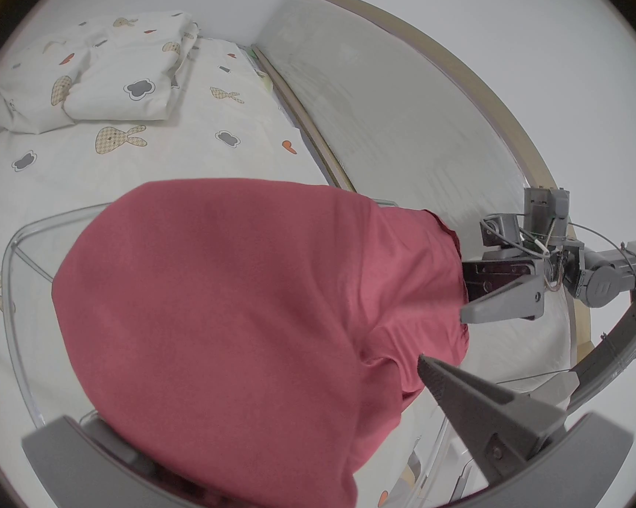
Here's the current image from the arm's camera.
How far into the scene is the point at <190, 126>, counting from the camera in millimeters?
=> Around 257 mm
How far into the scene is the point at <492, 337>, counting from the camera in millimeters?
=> Around 266 mm
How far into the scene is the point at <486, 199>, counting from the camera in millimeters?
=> Around 244 mm
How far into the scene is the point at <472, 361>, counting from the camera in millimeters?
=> Around 302 mm
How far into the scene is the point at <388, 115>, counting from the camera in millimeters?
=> Around 323 mm
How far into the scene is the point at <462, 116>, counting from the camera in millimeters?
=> Around 238 mm
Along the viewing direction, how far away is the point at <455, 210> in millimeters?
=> Around 285 mm
